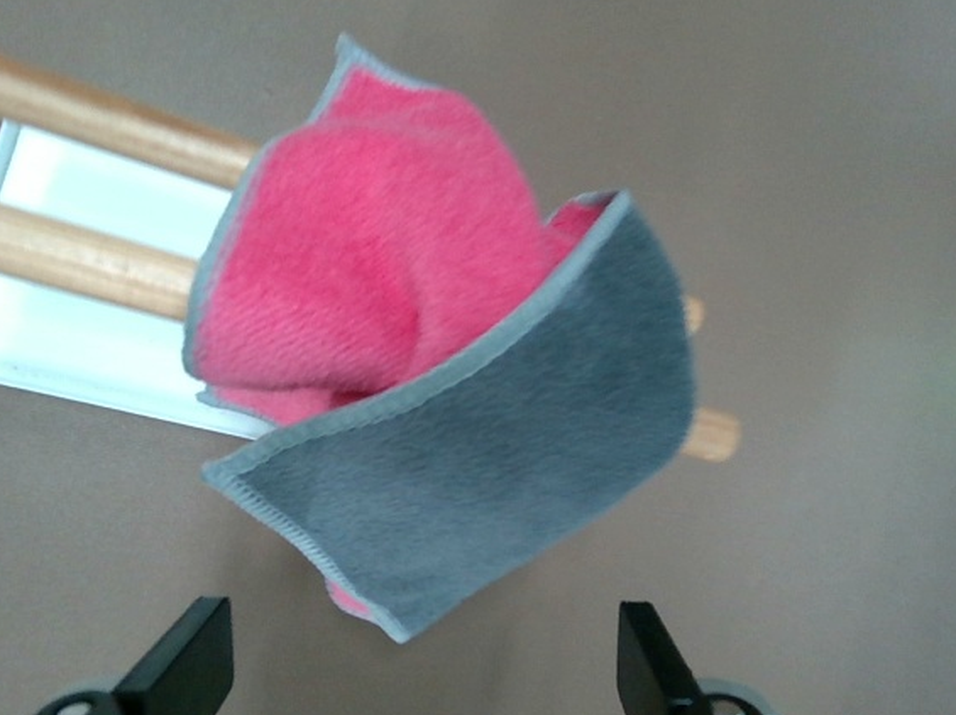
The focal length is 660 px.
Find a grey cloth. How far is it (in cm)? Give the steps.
Pixel: (427, 487)
Edges: (309, 556), (681, 296)
Apparent span = √((681 - 309)² + (556 - 296)²) = 454 px
Physical span ≈ 12.0 cm
Depth = focal length · physical span / apparent span = 660 · 12.0 / 454 = 17.4 cm
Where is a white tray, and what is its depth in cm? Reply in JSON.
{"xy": [2, 330], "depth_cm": 24.1}
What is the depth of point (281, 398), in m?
0.16
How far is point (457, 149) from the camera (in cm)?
17.7
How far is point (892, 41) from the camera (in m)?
0.39
